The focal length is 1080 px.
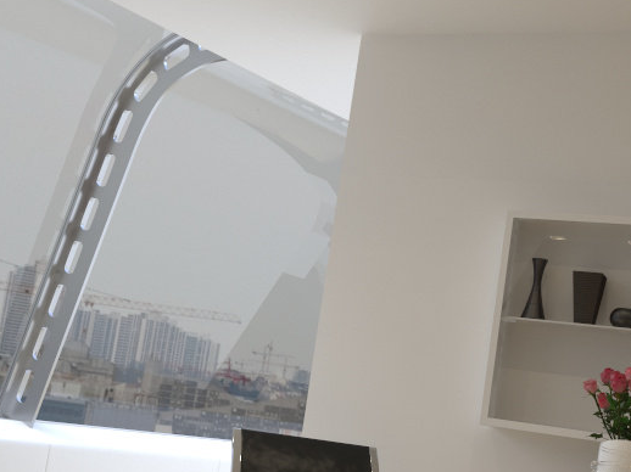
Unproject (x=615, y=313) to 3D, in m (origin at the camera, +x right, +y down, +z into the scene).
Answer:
(1.21, 0.31, 4.33)

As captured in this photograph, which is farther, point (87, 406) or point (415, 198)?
point (87, 406)

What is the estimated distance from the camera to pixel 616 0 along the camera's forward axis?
14.6ft

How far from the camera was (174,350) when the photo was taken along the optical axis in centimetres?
795

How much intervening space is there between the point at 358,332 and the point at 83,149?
2708 mm

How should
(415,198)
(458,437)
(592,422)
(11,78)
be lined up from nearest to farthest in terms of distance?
(592,422)
(458,437)
(415,198)
(11,78)

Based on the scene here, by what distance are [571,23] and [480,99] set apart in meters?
0.52

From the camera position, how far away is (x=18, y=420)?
6890mm

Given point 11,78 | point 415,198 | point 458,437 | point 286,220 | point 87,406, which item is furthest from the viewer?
point 286,220

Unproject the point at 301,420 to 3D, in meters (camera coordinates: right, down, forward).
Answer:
(-0.12, 1.59, 9.26)

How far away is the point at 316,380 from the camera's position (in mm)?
5021

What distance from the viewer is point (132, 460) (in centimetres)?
719

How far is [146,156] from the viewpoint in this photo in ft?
23.8

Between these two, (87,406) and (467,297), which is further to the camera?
(87,406)

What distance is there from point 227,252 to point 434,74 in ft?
10.8

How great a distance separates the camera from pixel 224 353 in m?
8.34

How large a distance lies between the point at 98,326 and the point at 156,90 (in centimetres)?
171

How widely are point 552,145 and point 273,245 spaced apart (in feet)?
12.7

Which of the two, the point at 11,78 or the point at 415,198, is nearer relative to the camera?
the point at 415,198

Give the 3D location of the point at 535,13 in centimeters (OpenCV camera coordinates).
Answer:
(95, -96, 471)

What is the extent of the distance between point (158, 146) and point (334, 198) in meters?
1.87

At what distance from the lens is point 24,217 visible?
6709 mm

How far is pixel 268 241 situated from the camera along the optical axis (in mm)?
8320
